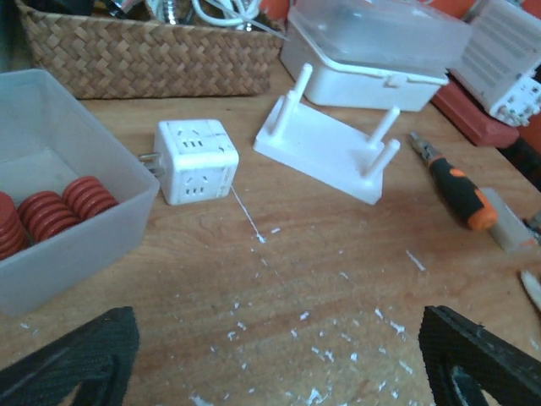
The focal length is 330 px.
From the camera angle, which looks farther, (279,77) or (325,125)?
(279,77)

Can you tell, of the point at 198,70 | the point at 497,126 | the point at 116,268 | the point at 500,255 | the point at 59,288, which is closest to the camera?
the point at 59,288

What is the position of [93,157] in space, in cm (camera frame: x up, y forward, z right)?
(3.8, 24.9, -13.9)

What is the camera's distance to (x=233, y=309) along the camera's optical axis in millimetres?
252

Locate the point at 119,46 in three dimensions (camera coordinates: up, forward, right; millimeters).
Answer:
(154, 312, -150)

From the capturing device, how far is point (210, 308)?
0.25 m

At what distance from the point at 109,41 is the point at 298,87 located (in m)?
0.21

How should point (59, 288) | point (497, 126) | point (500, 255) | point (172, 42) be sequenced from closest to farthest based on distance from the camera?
1. point (59, 288)
2. point (172, 42)
3. point (500, 255)
4. point (497, 126)

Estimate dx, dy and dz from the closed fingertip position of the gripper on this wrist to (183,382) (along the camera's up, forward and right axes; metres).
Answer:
(-0.079, 0.114, -0.060)

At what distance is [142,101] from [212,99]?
3.41 inches

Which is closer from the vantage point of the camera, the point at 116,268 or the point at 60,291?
the point at 60,291

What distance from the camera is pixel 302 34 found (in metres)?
0.47

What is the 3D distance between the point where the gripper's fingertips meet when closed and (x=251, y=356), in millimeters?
157

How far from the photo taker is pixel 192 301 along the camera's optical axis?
245mm

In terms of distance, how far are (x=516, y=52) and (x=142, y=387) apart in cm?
70.7

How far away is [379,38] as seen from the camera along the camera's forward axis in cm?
44.2

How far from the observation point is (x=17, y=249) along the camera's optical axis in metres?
0.20

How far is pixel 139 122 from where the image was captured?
349mm

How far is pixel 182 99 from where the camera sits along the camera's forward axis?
398 millimetres

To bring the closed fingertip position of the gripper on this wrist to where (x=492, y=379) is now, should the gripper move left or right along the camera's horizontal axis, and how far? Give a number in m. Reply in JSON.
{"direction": "right", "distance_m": 0.042}

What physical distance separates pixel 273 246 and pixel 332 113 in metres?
0.28

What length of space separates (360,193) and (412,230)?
0.07 meters

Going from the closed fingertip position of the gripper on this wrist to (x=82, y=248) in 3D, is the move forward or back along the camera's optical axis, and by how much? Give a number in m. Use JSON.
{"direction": "forward", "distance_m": 0.099}

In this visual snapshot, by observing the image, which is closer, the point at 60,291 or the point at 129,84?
the point at 60,291

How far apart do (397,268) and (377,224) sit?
0.06 m

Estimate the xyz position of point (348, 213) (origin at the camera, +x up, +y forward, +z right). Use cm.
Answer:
(-0.7, 36.6, 8.0)

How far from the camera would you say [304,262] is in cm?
30.3
